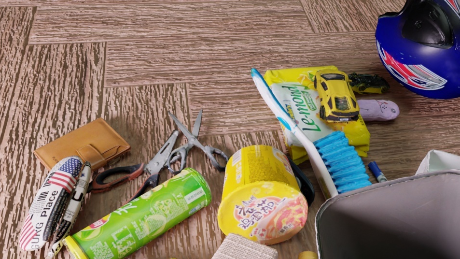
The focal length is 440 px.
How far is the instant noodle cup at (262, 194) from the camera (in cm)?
70.0
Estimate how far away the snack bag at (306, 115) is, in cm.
87.3
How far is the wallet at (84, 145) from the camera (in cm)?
78.1
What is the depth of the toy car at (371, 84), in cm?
97.9
